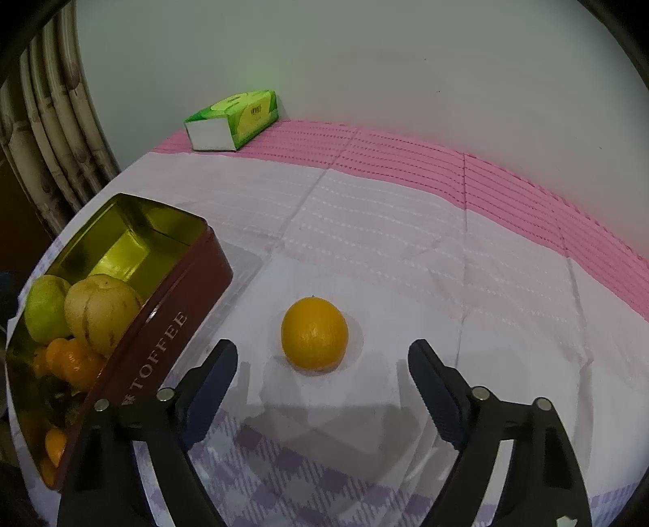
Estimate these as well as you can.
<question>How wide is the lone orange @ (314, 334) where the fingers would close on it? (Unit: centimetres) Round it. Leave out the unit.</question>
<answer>3</answer>
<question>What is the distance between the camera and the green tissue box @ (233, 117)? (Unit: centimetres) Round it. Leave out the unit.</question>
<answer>28</answer>
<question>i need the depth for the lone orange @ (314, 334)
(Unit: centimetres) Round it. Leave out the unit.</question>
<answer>12</answer>
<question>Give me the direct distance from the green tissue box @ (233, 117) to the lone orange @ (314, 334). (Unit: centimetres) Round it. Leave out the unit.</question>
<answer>32</answer>
